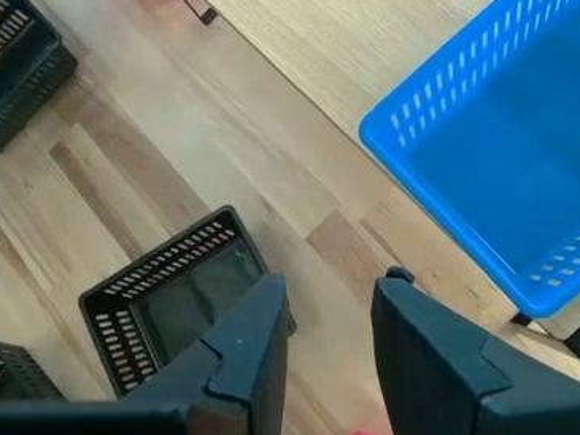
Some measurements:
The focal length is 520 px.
Prompt: I need to know which is nearer the camera, the surface at [413, 243] or the surface at [496, 96].
Response: It looks like the surface at [496, 96] is nearer.

Prompt: How much distance lies between the surface at [413, 243] and the surface at [162, 307], point to point?
Response: I'd say 229 mm.

Prompt: Depth to the surface at [528, 310], please.
Response: Close to 208 mm.

Prompt: How far does the camera sit from the surface at [162, 307]?
Response: 466 mm.

Prompt: Depth of the surface at [172, 254] from the viewer?
Response: That's 431 mm.

Prompt: What's the distance from my viewpoint to the surface at [23, 142]?
Response: It's roughly 527 mm from the lens.

Prompt: Depth estimate for the surface at [170, 96], please.
Response: Looks like 495 mm.

